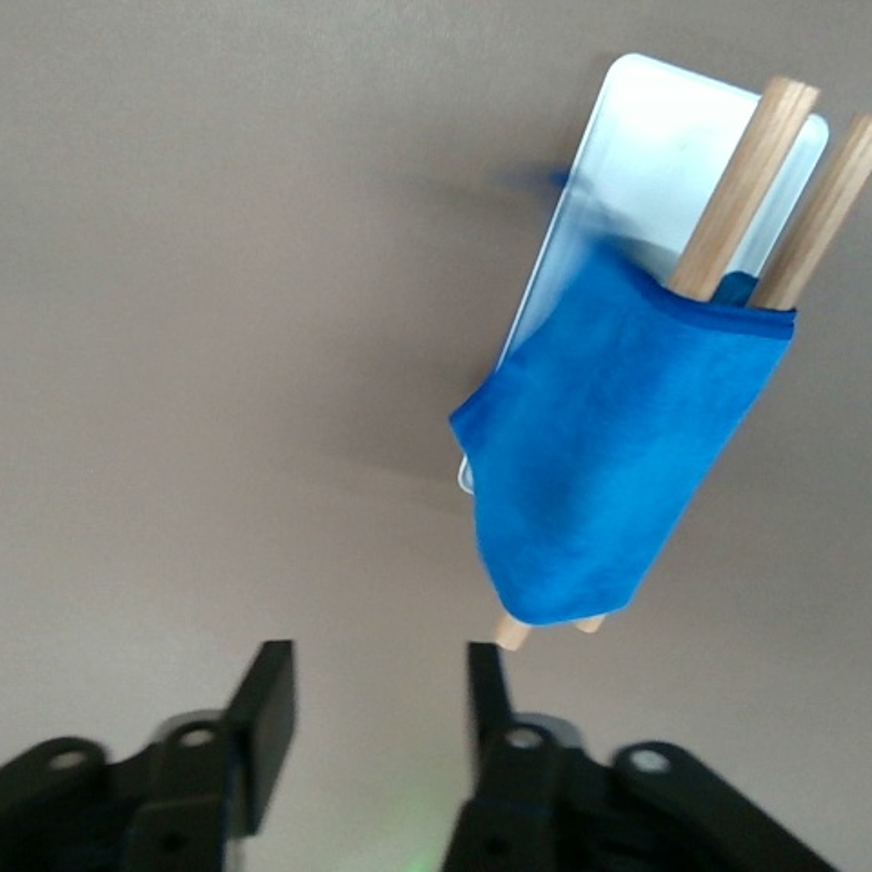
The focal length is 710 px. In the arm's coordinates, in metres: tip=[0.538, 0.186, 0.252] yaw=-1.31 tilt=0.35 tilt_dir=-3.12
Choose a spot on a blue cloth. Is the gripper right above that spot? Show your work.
Blue cloth: pixel (591, 436)
Spot straight below the gripper: (440, 369)
Error right in the image ≈ 0.066 m
Error up in the image ≈ 0.014 m (measured in the arm's xy plane; from this camera angle, the point appears below the landing spot)
Image right, in the arm's axes = (cos(yaw), sin(yaw)) = (cos(-1.31), sin(-1.31)) = (0.258, -0.966)
Image up, in the arm's axes = (-sin(yaw), cos(yaw)) = (0.966, 0.258)
Move = error right * image right + error up * image up = 0.066 * (0.258, -0.966) + 0.014 * (0.966, 0.258) = (0.031, -0.060) m
Target = tip + move = (0.538, 0.186) + (0.031, -0.060) = (0.569, 0.126) m
Distance to move = sqrt(0.031^2 + (-0.060)^2) = 0.068 m
Lined up (within 0.02 m)? 0.068 >= 0.02, so no
